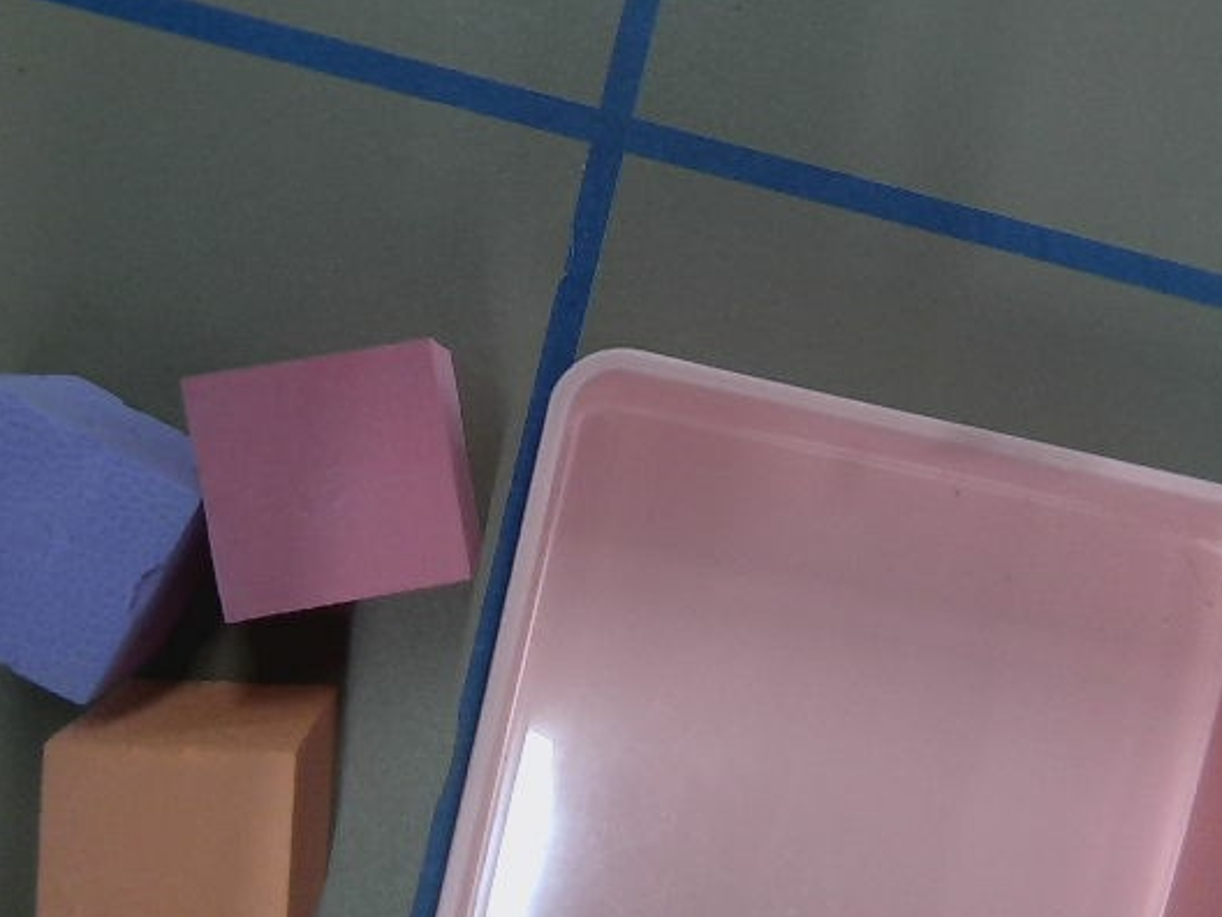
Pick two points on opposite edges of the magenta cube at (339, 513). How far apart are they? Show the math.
True size ≈ 5.6 cm
Edge pixels: (314, 358), (354, 598)
Apparent size = √((354 - 314)² + (598 - 358)²) = 243 px
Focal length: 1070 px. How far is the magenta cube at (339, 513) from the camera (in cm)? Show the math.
Depth = focal length × true size / apparent size = 1070 × 5.6 / 243 = 24.7 cm
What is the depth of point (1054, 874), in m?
0.338
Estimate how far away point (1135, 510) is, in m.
0.329
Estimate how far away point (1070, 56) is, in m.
0.319
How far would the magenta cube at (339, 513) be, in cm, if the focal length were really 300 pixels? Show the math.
Depth = focal length × true size / apparent size = 300 × 5.6 / 243 = 6.9 cm
